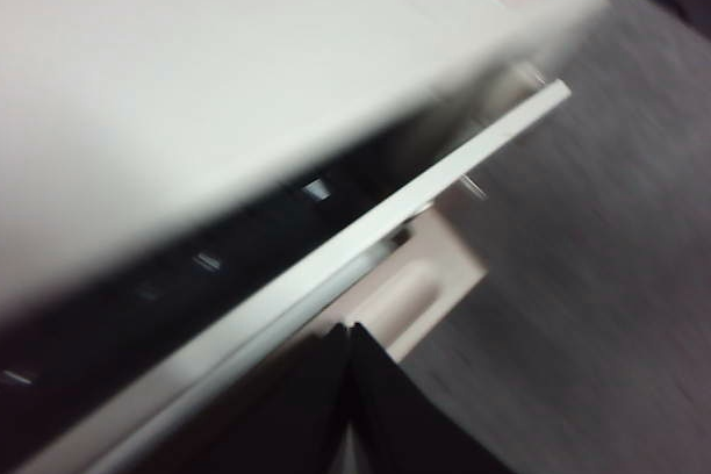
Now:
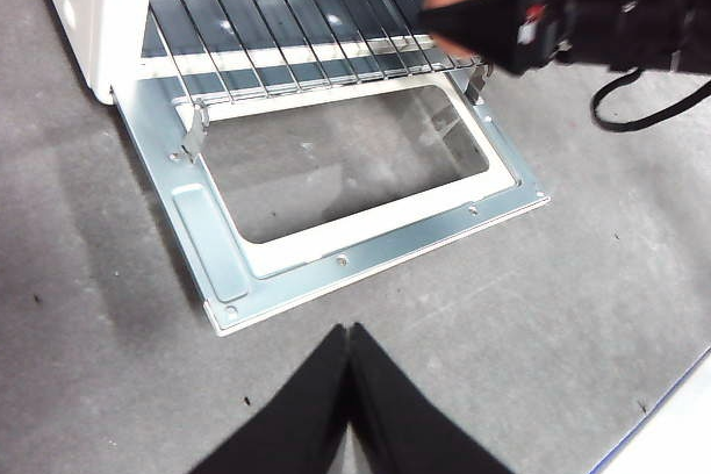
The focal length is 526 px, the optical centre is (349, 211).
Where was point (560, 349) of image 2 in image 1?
out of view
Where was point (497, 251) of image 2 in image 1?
out of view
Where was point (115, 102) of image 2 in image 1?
out of view
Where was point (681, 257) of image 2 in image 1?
out of view
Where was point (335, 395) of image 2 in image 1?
on the gripper
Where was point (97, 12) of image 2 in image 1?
out of view
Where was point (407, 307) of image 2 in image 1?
out of view
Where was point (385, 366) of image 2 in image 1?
on the gripper
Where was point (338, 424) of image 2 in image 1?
on the gripper
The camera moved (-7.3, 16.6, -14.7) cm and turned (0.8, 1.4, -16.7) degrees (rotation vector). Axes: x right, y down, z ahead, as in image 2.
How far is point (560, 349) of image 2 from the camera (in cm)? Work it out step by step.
Match in image 1: out of view, so can't triangulate
Depth by eye ≈ 42.4 cm
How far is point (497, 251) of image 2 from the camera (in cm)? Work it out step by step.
Match in image 1: out of view, so can't triangulate
Depth by eye ≈ 44.8 cm
